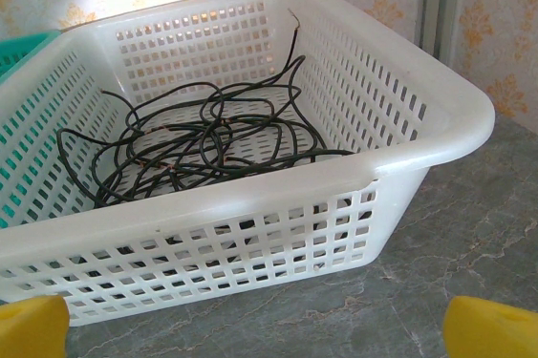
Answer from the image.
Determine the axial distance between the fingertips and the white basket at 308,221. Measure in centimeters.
6.5 cm
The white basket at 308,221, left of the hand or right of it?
right
